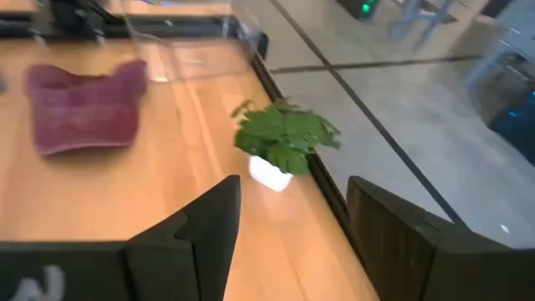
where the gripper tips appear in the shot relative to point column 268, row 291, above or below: above
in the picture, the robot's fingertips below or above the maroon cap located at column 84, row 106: below
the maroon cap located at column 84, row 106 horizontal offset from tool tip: left 28.9 cm
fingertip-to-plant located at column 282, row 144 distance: 23.8 cm
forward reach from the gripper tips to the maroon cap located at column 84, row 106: 31.2 cm
